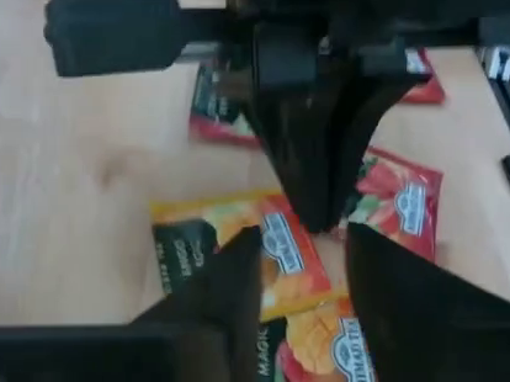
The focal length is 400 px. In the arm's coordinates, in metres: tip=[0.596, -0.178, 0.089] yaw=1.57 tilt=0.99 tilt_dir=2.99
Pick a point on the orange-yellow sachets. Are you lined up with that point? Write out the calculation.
Orange-yellow sachets: pixel (275, 279)
Where the gripper would land if lowered vertically: (244, 317)
Gap right in the picture ≈ 0.013 m
Gap up in the picture ≈ 0.016 m
Picture right, in the arm's axes = (cos(yaw), sin(yaw)) = (cos(1.57), sin(1.57)) = (0.001, 1.000)
Picture up, in the arm's axes = (-sin(yaw), cos(yaw)) = (-1.000, 0.001)
Move = gap right · picture right + gap up · picture up = 0.013 · (0.001, 1.000) + 0.016 · (-1.000, 0.001) = (-0.016, 0.013) m
Target = tip + move = (0.596, -0.178) + (-0.016, 0.013) = (0.580, -0.165) m
Length of the move = √((-0.016)² + 0.013²) = 0.021 m
Lined up (within 0.02 m)? 0.021 ≥ 0.02, so no
